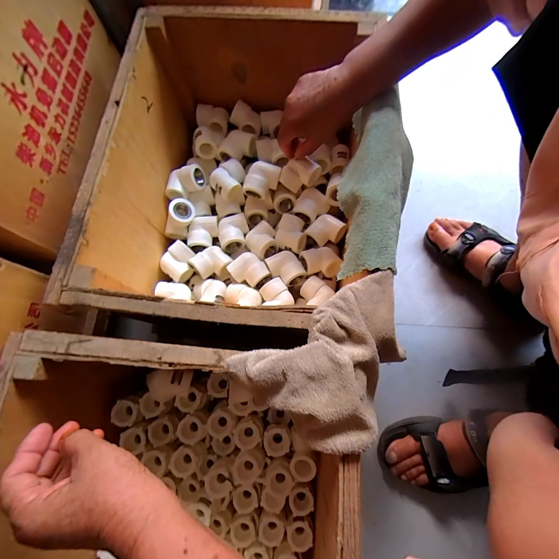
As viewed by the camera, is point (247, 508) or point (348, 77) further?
point (247, 508)

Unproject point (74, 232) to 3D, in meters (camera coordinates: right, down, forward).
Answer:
(-0.222, -0.050, 0.311)

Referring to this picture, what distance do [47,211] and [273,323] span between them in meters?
0.34

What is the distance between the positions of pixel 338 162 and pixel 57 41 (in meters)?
0.43

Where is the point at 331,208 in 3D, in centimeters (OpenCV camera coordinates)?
(9.1, -12.1, 48.5)

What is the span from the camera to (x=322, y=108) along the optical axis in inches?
13.44

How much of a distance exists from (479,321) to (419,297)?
115 millimetres

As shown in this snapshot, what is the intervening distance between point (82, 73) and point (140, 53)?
107 millimetres

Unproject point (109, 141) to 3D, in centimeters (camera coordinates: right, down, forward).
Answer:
(-20.6, -16.6, 35.6)

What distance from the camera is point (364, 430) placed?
0.23 metres

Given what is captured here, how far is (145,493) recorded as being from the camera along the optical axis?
0.583ft

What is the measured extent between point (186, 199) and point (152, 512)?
0.41 m

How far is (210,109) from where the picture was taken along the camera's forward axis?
519 millimetres

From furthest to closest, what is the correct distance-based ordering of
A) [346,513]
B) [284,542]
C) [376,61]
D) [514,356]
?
[514,356], [284,542], [376,61], [346,513]

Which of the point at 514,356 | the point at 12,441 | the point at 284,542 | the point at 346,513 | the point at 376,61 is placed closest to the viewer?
the point at 346,513

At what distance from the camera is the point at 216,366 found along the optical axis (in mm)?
253

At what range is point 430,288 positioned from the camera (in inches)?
20.28

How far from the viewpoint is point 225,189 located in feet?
1.54

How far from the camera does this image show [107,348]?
0.26 meters

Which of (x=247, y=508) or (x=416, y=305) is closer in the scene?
(x=247, y=508)

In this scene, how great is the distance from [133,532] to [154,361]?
0.416ft

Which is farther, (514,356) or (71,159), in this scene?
(514,356)

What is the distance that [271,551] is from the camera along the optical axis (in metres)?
0.37
